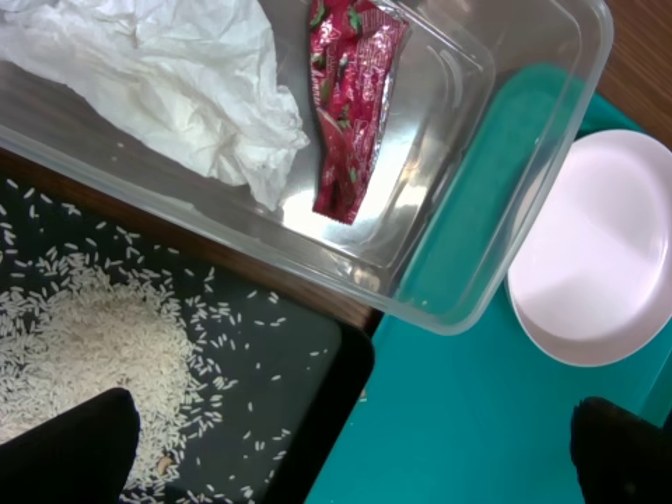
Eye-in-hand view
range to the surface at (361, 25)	255 mm
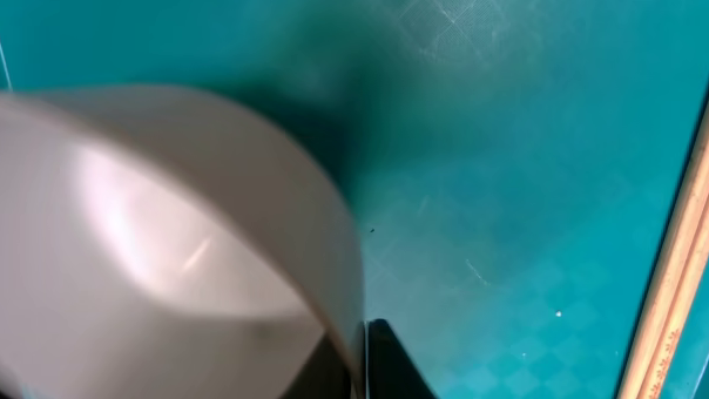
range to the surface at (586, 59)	120 mm
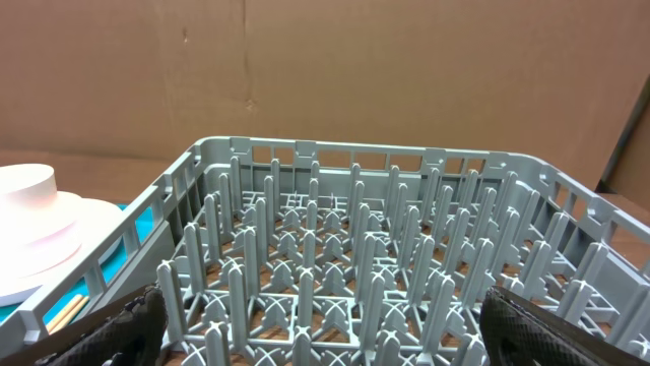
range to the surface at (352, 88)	555 mm
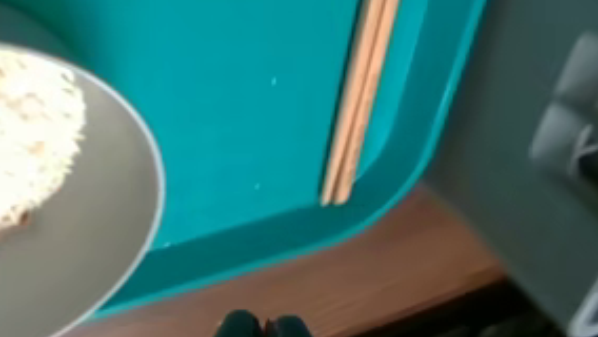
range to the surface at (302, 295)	373 mm
